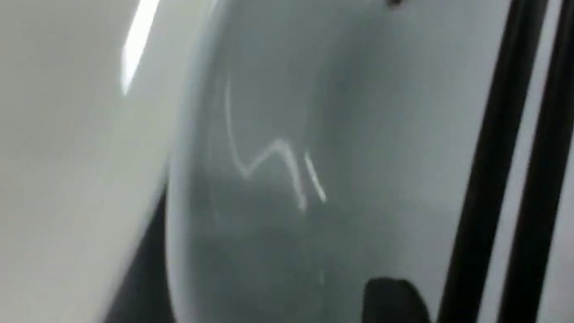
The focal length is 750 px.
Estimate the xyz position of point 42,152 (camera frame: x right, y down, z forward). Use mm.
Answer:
(-51, -2, 154)

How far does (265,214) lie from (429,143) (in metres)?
0.04

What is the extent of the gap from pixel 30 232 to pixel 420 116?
85mm

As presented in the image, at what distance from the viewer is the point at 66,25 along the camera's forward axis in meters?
0.15

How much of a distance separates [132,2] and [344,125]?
49mm

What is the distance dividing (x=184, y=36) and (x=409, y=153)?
0.172ft

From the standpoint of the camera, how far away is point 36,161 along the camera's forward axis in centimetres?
15.4

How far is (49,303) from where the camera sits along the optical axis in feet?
0.53

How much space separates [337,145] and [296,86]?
0.049 ft

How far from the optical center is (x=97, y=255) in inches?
6.29

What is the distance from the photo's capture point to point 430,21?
0.493 feet

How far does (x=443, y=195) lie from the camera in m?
0.16

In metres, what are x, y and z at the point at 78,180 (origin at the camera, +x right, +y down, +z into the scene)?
(-0.044, 0.004, 0.156)

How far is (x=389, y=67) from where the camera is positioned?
0.15 m

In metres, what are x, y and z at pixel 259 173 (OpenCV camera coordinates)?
(-0.005, 0.002, 0.149)

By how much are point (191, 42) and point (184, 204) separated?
0.108 ft

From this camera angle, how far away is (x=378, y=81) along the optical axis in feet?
0.50

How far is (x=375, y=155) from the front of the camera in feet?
0.51
